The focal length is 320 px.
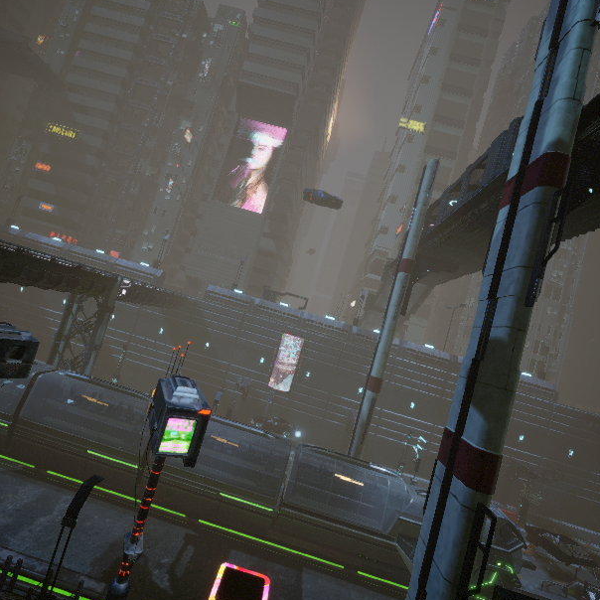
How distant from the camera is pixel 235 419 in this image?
1396 inches

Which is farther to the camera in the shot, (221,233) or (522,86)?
(522,86)

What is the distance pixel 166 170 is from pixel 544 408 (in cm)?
6165

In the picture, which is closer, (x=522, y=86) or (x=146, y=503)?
(x=146, y=503)

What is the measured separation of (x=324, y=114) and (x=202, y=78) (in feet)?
69.8

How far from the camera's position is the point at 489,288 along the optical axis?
10.6 meters

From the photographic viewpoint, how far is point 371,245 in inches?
2554

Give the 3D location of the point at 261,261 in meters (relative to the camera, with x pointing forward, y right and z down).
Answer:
(51.81, -6.23, -6.20)

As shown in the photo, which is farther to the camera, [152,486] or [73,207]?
[73,207]

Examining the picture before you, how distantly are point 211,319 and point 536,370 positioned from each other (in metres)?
49.5

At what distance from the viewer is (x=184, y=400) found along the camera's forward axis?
27.7 feet

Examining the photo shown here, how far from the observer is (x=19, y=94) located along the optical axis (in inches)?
2373

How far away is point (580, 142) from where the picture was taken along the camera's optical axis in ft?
34.7

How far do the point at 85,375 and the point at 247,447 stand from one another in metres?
11.5

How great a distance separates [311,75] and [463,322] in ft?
171

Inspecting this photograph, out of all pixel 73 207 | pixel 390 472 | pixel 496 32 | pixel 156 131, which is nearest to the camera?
pixel 390 472

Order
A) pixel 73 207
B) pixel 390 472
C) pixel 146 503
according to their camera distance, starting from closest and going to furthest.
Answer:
1. pixel 146 503
2. pixel 390 472
3. pixel 73 207

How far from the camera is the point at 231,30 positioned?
5420 cm

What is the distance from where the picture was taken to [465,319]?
60.1 m

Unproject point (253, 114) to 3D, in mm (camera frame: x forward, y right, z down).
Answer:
(50729, -7334, -29369)

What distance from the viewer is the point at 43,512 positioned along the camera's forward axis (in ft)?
55.0

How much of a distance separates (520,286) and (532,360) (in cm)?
5103

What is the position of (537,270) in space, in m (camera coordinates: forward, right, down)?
(8.95, 6.69, -0.82)
